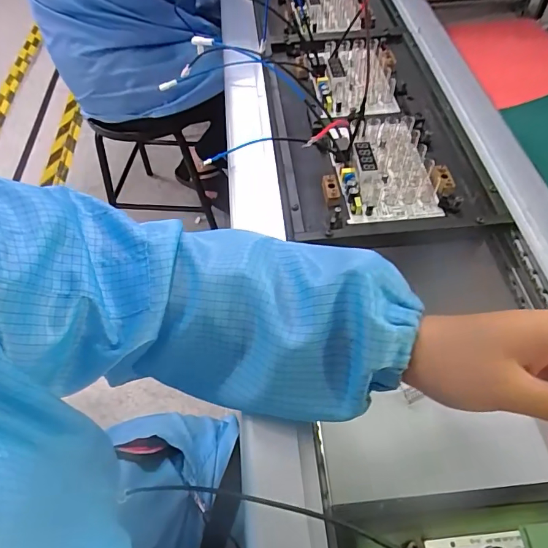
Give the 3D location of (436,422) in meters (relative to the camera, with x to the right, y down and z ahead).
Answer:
(0.163, 0.149, 0.420)

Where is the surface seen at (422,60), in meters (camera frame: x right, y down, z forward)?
(0.192, -0.276, 0.543)

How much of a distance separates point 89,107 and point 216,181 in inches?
14.59

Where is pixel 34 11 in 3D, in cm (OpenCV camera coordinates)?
(-47.0, -51.6, 82.3)

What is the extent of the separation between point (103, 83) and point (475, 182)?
2.613 feet

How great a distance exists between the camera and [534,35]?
72.1cm

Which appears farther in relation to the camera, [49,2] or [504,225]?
[49,2]

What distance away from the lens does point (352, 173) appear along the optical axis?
0.405 m

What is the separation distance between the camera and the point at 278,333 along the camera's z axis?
24.7 centimetres

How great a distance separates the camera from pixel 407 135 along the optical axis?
436mm

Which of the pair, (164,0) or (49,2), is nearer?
(49,2)

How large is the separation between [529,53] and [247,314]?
72.5 centimetres

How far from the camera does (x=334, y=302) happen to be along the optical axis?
0.244 metres

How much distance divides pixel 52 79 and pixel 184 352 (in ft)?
6.878

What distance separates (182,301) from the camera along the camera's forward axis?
27.2 centimetres

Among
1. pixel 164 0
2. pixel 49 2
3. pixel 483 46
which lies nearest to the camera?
pixel 483 46

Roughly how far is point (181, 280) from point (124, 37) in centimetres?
77.9

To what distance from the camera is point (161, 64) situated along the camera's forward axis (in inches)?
35.41

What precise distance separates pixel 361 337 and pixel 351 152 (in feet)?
0.825

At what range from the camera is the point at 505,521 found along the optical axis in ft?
0.830

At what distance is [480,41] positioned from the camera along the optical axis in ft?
2.281

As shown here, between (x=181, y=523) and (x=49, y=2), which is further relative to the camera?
(x=49, y=2)

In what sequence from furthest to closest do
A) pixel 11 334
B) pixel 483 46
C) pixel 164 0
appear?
pixel 164 0 → pixel 483 46 → pixel 11 334
